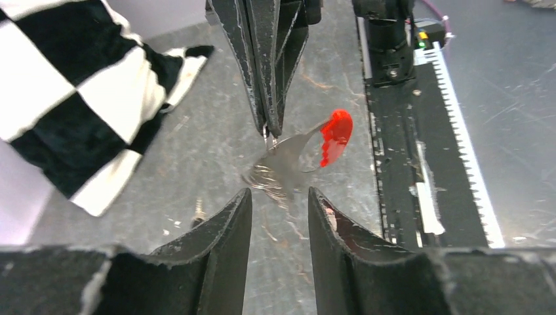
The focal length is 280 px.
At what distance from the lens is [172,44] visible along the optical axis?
792 millimetres

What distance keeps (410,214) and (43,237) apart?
27.28 inches

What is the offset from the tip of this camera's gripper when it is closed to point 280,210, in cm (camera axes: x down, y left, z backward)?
(6.2, 0.0, -28.6)

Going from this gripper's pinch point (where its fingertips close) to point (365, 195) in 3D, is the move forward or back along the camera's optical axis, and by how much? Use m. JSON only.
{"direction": "forward", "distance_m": 0.256}

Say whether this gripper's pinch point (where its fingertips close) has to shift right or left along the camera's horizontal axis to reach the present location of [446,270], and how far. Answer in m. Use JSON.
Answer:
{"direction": "right", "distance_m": 0.021}

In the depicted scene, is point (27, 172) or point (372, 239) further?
point (27, 172)

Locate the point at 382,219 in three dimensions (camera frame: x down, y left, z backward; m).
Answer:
(0.082, -0.135, -0.382)

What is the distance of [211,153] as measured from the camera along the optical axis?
54.0cm

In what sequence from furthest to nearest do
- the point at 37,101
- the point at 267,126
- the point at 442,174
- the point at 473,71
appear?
1. the point at 37,101
2. the point at 473,71
3. the point at 442,174
4. the point at 267,126

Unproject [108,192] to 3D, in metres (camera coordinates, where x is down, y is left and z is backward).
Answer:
(0.067, 0.343, -0.555)

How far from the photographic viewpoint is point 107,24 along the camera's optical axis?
55.0 centimetres

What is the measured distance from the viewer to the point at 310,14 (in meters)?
0.18

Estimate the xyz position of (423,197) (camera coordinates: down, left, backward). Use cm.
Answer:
(5.3, -18.8, -37.7)

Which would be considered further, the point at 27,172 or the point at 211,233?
the point at 27,172

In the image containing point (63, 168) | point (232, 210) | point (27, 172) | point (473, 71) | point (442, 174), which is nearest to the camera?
point (232, 210)

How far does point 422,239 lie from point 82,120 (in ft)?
1.97

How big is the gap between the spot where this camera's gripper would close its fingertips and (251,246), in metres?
0.30

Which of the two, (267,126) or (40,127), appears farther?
(40,127)

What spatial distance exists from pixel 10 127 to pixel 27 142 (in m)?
0.04

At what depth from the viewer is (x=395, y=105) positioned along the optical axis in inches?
18.18

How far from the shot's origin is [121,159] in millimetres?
574

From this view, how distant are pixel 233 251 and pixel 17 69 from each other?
614 mm

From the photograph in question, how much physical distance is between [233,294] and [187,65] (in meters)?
0.69

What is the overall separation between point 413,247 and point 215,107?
44.9 cm

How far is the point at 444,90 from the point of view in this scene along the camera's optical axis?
17.54 inches

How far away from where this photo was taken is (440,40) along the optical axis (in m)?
0.50

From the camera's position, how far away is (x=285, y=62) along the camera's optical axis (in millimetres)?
177
